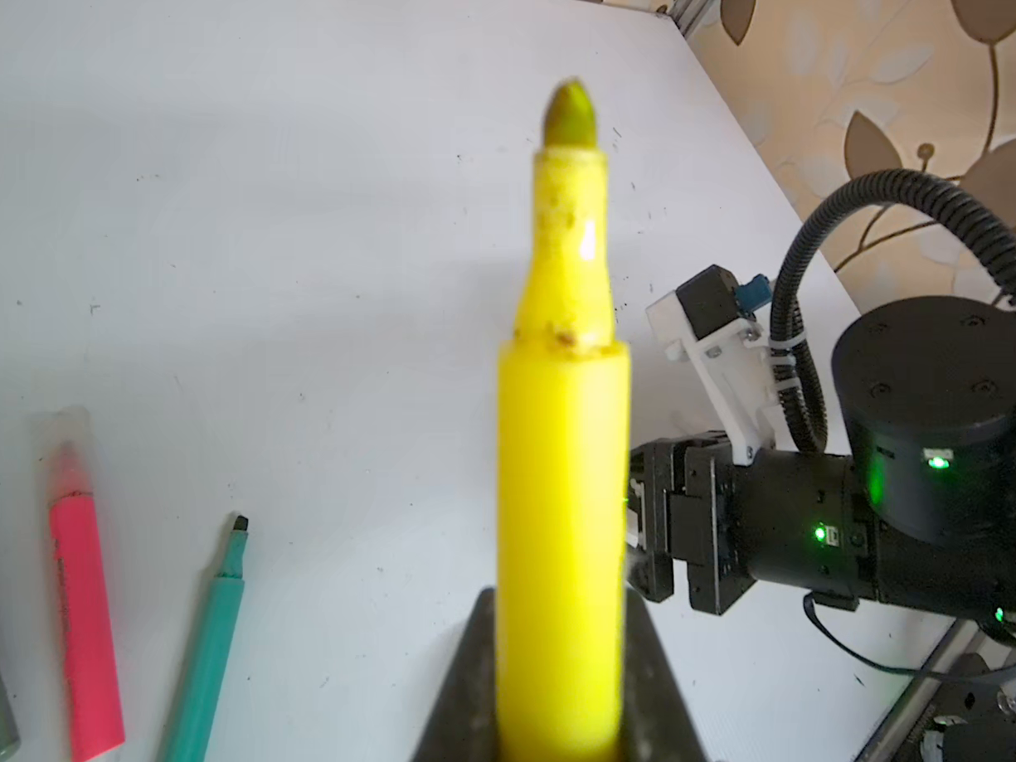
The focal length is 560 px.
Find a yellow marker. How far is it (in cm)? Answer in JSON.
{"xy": [564, 356], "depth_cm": 5.9}
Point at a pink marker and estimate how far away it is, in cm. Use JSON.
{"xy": [72, 519], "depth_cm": 23.2}
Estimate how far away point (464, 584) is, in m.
0.301
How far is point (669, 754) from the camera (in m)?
0.062
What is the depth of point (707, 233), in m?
0.563
